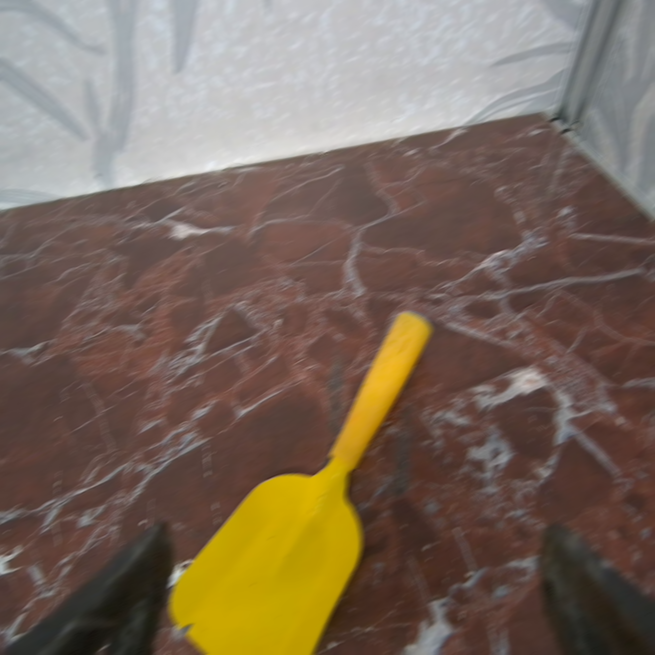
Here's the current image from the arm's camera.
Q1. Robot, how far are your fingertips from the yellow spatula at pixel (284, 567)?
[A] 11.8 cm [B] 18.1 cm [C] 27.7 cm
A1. [A] 11.8 cm

